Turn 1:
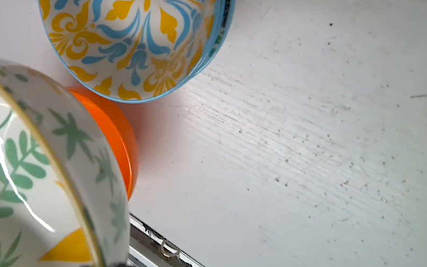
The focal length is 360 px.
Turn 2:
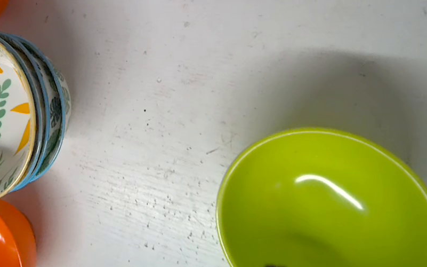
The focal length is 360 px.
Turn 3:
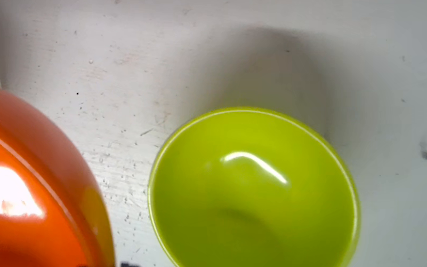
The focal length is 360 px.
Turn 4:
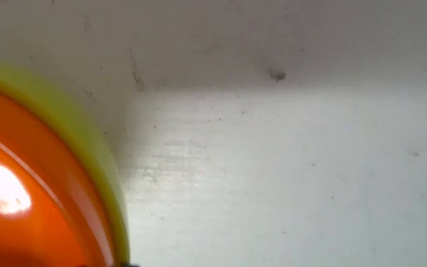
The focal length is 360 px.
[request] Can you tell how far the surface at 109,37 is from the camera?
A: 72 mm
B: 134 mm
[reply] B
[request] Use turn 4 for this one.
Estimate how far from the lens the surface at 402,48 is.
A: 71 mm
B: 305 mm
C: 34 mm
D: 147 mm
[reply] D
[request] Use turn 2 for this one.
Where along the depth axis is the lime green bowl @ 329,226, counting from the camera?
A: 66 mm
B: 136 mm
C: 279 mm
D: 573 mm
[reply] C
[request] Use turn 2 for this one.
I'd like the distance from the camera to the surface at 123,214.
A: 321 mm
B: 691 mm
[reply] A
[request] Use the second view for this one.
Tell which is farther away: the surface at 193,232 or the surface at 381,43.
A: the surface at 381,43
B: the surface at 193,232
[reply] B
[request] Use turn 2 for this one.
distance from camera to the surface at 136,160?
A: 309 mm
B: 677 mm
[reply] A
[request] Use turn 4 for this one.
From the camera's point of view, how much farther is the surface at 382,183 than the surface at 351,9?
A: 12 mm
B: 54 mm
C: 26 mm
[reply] C
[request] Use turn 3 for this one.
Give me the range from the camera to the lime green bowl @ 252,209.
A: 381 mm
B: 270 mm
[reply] B
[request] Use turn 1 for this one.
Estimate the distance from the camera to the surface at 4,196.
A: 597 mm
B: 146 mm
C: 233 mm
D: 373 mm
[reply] B
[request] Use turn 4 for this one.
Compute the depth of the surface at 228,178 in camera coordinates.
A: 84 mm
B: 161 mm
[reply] B
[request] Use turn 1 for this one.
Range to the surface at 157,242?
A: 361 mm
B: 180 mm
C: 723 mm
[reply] A
